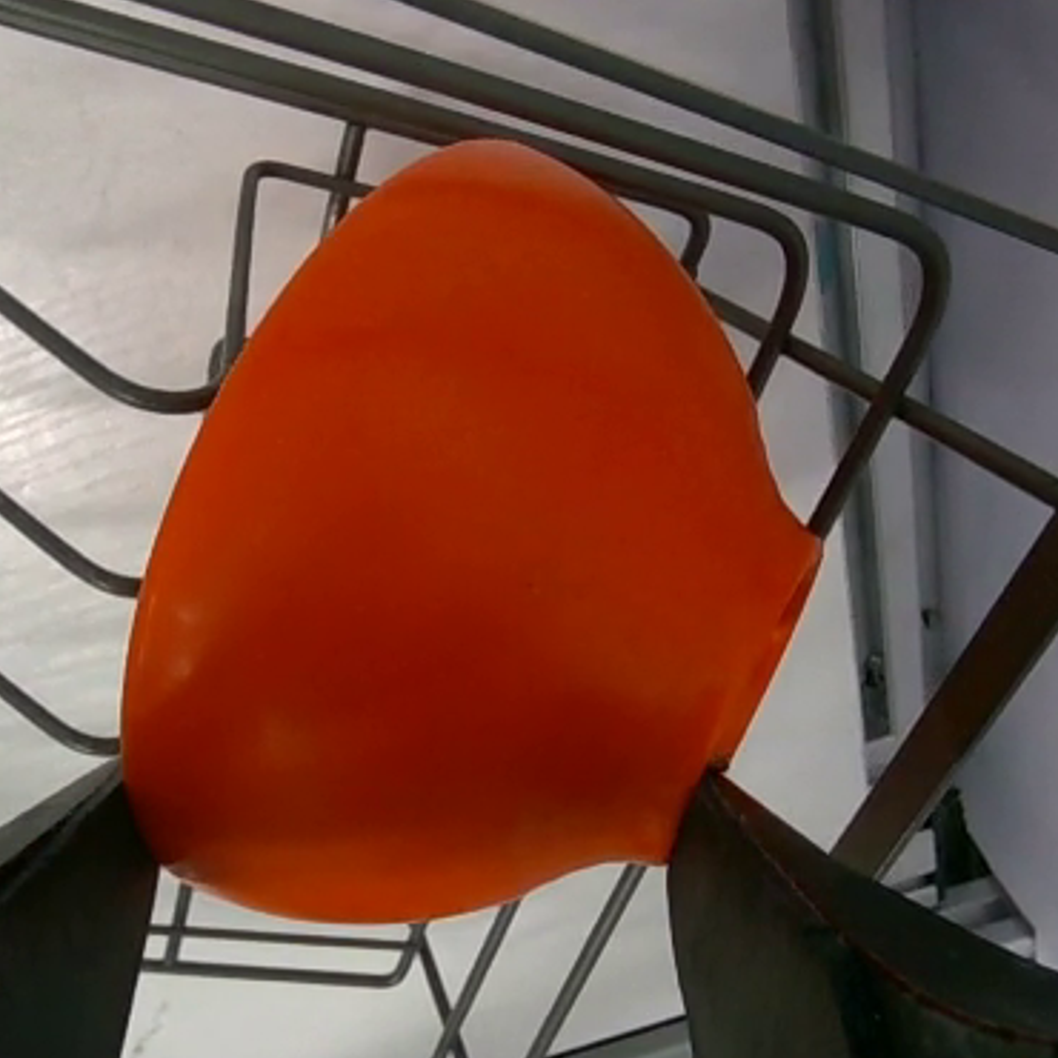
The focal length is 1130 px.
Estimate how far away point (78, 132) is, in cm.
18.4
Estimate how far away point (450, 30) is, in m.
0.190
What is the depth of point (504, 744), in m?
0.118
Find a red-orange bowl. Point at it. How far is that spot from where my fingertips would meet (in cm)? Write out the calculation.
Where the fingertips would meet: at (407, 783), depth ~ 14.9 cm
Red-orange bowl: at (456, 536), depth ~ 11.2 cm
Forward = object depth - fingertip depth = 11.2 - 14.9 = -3.7 cm
Right of the fingertips ~ 0.6 cm
Down from the fingertips ~ -2.9 cm
Straight-line distance = sqrt(forward**2 + right**2 + down**2) = sqrt((-3.7)**2 + 0.6**2 + (-2.9)**2) = 4.7 cm
